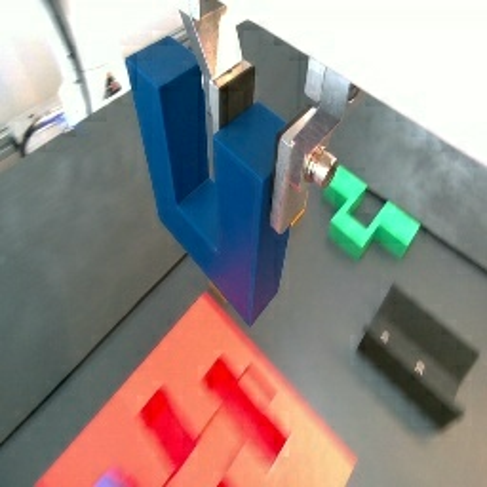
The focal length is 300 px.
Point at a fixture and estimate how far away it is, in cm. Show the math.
Position in the image: (419, 352)
Edge pixels: (398, 385), (445, 326)
Span in pixels = √((445 - 398)² + (385 - 326)²) = 75 px
True span ≈ 9.3 cm
Distance = focal length · true span / span in pixels = 300 · 9.3 / 75 = 37.2 cm
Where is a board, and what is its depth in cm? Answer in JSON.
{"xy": [181, 349], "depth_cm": 36.5}
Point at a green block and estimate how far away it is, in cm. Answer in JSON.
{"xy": [398, 223], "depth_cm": 49.4}
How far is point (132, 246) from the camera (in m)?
0.446
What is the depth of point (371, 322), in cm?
43.4
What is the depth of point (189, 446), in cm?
34.9
